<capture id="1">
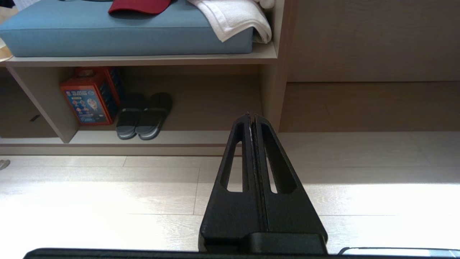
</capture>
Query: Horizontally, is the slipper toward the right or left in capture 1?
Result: Left
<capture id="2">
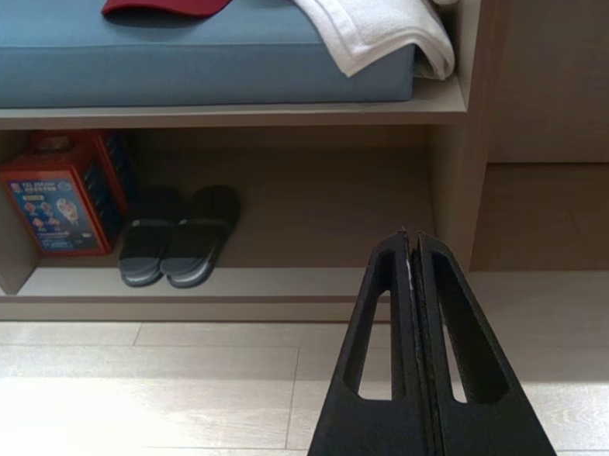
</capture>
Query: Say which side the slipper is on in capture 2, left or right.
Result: Left
